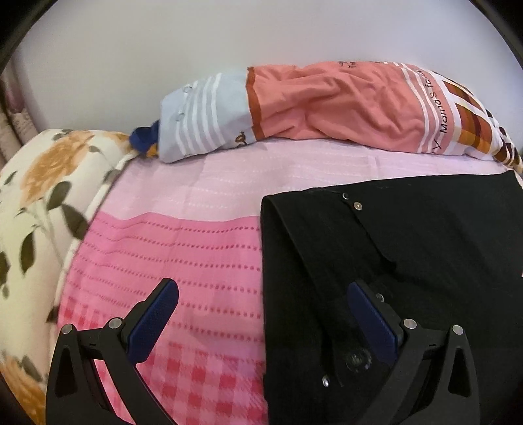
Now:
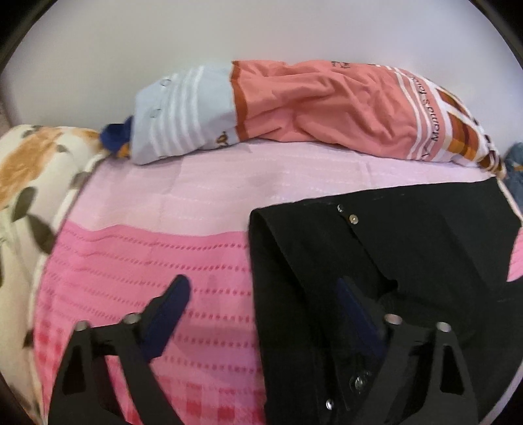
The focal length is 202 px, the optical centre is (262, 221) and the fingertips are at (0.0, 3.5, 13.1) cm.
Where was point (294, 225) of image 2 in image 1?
[300, 210]
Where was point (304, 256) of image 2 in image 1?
[308, 236]
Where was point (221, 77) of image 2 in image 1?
[237, 83]
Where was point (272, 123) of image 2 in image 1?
[285, 123]
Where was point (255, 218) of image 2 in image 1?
[266, 204]
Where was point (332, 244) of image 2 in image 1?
[334, 227]
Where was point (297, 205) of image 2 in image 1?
[304, 193]
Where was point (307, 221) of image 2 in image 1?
[313, 208]
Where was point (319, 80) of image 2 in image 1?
[325, 81]
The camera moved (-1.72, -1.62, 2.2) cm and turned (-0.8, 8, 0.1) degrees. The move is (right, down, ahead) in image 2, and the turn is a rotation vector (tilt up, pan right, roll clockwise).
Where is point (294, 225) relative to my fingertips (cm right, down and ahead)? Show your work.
Same point in image 1: (300, 210)
Lens distortion: small
Corrected for the turn = (300, 210) rotated by (0.8, -8, -0.1) degrees = (271, 207)
Shift in x = 271 - 294 = -23 px
Pixels from centre = 271 - 262 = 9 px
Depth = (focal length × move right - pixels from centre × move ahead) / shift = (202 × (-1.72) - 9 × 2.2) / (-23) = (-347.44 - 19.8) / (-23) = -367.24 / (-23) = 16.0 cm
Right of the camera = (x - centre x) × depth / focal length = (294 - 262) × 16.0 / 202 = 2.5 cm
Down from the camera = (y - centre y) × depth / focal length = (225 - 221) × 16.0 / 202 = 0.3 cm
From the fingertips = (right, down, depth) - fingertips = (2.5, 0.3, 16.0) - (0.0, 3.5, 13.1) = (2.5, -3.2, 2.9) cm
If I closed now, would that point be between the fingertips? no
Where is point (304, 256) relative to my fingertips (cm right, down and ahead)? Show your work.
Same point in image 1: (308, 236)
Lens distortion: small
Corrected for the turn = (308, 236) rotated by (0.8, -8, -0.1) degrees = (279, 233)
Shift in x = 279 - 304 = -25 px
Pixels from centre = 279 - 262 = 17 px
Depth = (focal length × move right - pixels from centre × move ahead) / shift = (202 × (-1.72) - 17 × 2.2) / (-25) = (-347.44 - 37.4) / (-25) = -384.84 / (-25) = 15.4 cm
Right of the camera = (x - centre x) × depth / focal length = (304 - 262) × 15.4 / 202 = 3.2 cm
Down from the camera = (y - centre y) × depth / focal length = (256 - 221) × 15.4 / 202 = 2.7 cm
From the fingertips = (right, down, depth) - fingertips = (3.2, 2.7, 15.4) - (0.0, 3.5, 13.1) = (3.2, -0.8, 2.3) cm
If I closed now, would that point be between the fingertips? no
